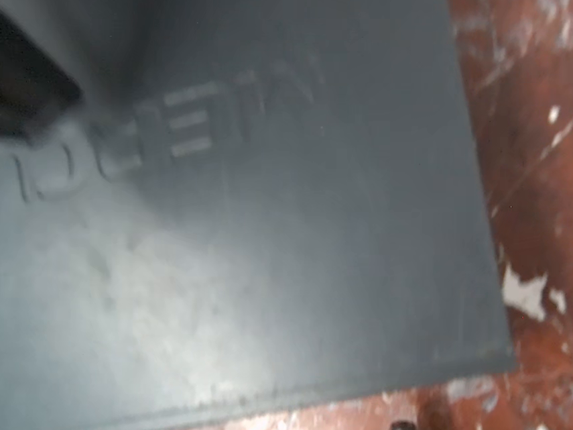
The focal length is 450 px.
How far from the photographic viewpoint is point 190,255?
3.74 inches

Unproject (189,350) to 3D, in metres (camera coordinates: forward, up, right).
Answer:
(0.093, -0.025, -0.017)

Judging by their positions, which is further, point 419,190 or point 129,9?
point 129,9

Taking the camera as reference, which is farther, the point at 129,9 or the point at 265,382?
the point at 129,9

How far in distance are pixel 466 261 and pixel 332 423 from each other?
2.07 inches

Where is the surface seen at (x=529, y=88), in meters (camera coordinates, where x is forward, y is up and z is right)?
(0.094, 0.027, 0.054)

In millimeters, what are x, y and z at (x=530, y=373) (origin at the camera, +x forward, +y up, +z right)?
(89, -33, 54)

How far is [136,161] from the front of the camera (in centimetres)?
10.3

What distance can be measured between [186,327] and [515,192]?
0.073 metres

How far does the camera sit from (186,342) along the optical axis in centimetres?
9.3

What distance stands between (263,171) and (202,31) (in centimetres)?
3.0

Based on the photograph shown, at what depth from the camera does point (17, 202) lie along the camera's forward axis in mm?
112

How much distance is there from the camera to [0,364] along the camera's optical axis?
10.9 cm

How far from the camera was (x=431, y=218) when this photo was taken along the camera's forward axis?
0.078m

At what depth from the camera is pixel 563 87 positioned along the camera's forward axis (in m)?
0.091

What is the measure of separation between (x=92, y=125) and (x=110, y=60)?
13 mm

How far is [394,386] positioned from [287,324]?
2.3 centimetres

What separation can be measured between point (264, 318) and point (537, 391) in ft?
0.201

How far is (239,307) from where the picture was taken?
0.295 ft

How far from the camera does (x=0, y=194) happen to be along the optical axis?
0.374 feet
